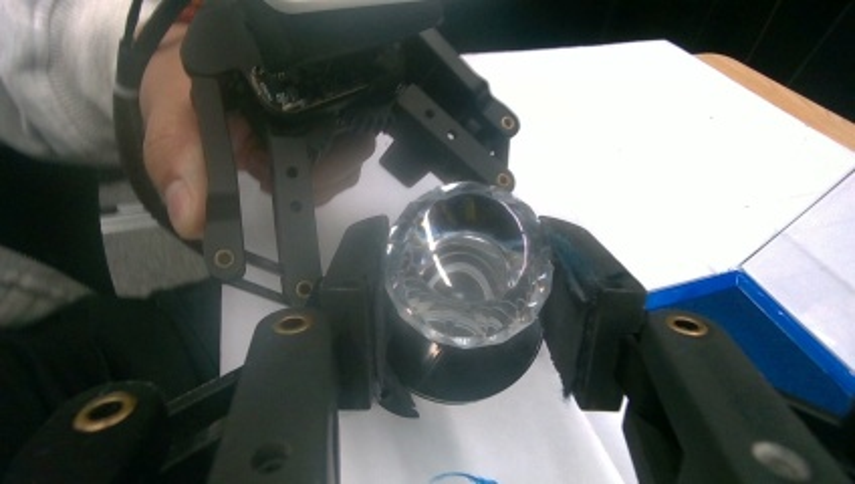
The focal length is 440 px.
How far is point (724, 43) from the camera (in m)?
1.191
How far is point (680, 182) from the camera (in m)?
0.319
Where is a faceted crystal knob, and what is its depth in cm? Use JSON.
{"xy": [466, 251], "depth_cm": 9.2}
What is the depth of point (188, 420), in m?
0.066
